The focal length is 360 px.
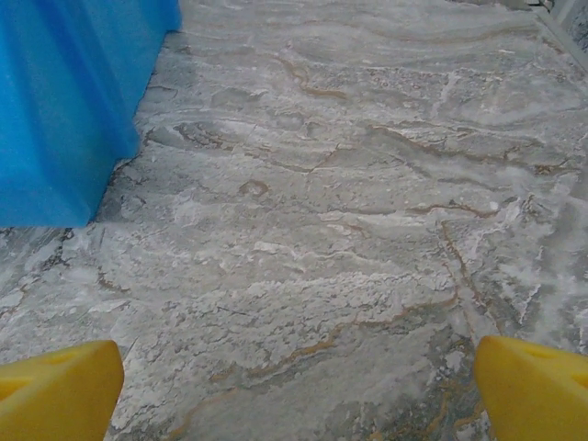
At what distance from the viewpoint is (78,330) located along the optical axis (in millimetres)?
144

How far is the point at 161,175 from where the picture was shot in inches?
7.59

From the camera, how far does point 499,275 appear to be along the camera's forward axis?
0.160 m

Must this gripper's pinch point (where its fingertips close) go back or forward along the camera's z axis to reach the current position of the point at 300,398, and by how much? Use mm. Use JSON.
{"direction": "forward", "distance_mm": 37}

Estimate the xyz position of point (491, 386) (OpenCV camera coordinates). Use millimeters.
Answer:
(48, 41, 87)

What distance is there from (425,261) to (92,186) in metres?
0.156

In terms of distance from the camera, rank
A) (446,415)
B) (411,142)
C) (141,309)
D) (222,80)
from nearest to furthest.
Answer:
(446,415)
(141,309)
(411,142)
(222,80)

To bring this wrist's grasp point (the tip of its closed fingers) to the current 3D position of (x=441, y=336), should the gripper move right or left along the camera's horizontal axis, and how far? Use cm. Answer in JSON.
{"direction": "right", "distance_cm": 5.8}

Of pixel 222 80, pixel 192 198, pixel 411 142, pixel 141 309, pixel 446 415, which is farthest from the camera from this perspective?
pixel 222 80

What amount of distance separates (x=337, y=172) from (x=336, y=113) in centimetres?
5.0

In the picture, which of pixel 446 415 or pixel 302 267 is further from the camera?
pixel 302 267

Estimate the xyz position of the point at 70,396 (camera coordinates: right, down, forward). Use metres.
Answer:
(-0.047, 0.037, 0.075)

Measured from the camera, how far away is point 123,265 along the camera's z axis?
16.1 cm

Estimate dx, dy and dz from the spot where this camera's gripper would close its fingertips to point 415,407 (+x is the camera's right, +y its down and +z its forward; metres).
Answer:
(0.043, 0.032, 0.036)

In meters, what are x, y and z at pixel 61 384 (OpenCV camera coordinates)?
(-0.047, 0.033, 0.072)

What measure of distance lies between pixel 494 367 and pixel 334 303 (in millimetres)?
74

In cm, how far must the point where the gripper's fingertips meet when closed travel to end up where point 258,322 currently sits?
5.6

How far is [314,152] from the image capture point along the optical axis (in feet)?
0.667

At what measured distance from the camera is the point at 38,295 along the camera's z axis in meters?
0.153

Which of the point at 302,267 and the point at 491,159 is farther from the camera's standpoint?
the point at 491,159

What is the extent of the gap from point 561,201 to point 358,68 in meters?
0.151

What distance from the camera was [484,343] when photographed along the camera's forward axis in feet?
0.298

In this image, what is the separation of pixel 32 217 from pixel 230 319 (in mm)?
87

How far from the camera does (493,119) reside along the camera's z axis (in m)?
0.221

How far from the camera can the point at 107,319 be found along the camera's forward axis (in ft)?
0.482

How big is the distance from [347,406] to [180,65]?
0.237m

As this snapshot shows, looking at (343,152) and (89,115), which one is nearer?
(89,115)
